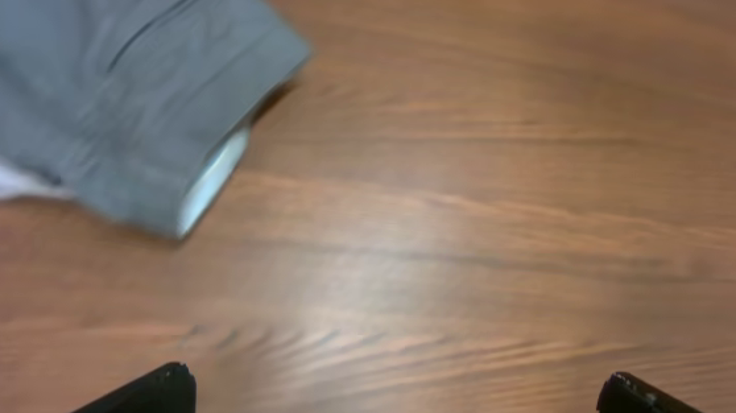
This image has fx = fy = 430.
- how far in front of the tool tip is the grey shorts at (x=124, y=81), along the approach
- ~11.8 in
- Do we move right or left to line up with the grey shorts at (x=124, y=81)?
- left
